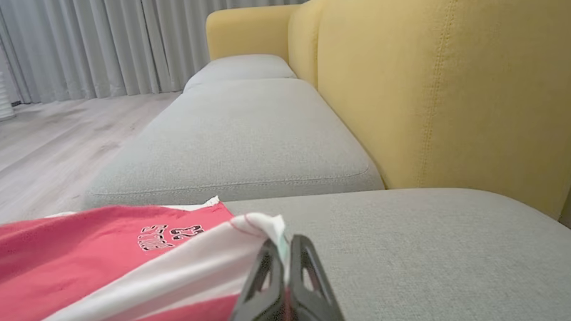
Input: Is it the yellow backrest located at (455, 63) or point (88, 150) that's farther from the camera?
Output: Point (88, 150)
Input: How far apart, point to point, are the yellow backrest located at (455, 63) and point (522, 319) in millimeters?
Output: 392 mm
Input: How far does the camera sit from point (129, 198) in millimeters?
Output: 599 mm
Input: camera to point (522, 319) distance pls
I need it in millimeters.
Output: 243 mm
Input: Could you work out the distance between point (34, 103) and point (193, 54) in millimeters?
Output: 1625 mm
Input: camera to point (193, 54) longer than camera to point (410, 233)? True or false?
Output: True
Input: Between point (514, 272) and point (34, 103), what's closest to the camera?
Output: Point (514, 272)
Input: Report the point-to-point distance between point (410, 233) and point (514, 272). I need it in millimeters.
Output: 98 mm
